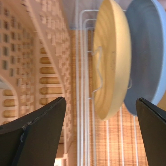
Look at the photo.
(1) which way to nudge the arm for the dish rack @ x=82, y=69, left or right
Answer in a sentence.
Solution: I'm going with left.
